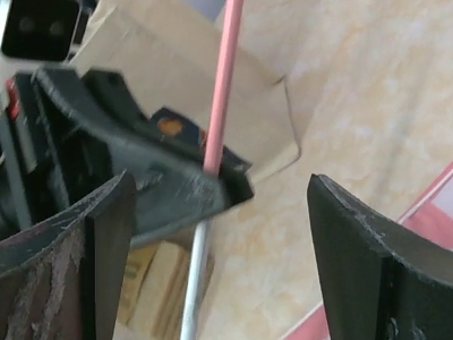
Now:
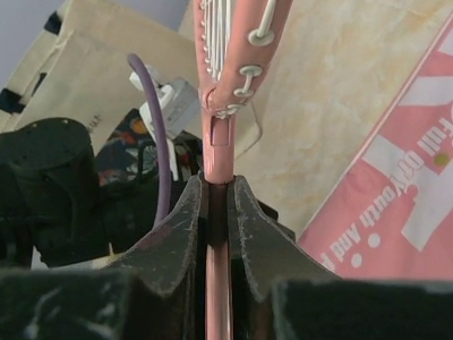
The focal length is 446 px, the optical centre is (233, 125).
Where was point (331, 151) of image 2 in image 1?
[387, 186]
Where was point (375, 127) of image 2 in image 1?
[450, 167]
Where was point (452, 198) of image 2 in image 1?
out of view
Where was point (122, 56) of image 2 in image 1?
[162, 45]
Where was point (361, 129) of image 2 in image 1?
[429, 167]
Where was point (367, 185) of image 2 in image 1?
[436, 234]
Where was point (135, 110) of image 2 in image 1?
[163, 110]
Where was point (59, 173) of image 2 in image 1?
moved
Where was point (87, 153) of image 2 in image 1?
moved
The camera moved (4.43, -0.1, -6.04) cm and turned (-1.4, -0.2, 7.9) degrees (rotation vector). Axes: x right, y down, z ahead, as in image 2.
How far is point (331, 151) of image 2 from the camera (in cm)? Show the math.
Same point in image 1: (387, 186)
Lens distortion: small
With the camera's turn undone = (387, 186) rotated by (1.4, 0.2, -7.9) degrees = (395, 153)
Parallax in x = 395 - 331 = 64 px
Pixels from centre = 395 - 233 = 162 px
Depth = (focal length * move right - pixels from centre * move ahead) / parallax = (446 * 4.43 - 162 * (-6.04)) / 64 = (1975.78 - (-978.48)) / 64 = 2954.26 / 64 = 46.2 cm
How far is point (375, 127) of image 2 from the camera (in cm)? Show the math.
Same point in image 1: (450, 167)
Lens distortion: small
With the camera's turn undone = (450, 167) rotated by (1.4, 0.2, -7.9) degrees = (455, 126)
Parallax in x = 455 - 375 = 80 px
Pixels from centre = 455 - 233 = 222 px
Depth = (focal length * move right - pixels from centre * move ahead) / parallax = (446 * 4.43 - 222 * (-6.04)) / 80 = (1975.78 - (-1340.88)) / 80 = 3316.66 / 80 = 41.5 cm
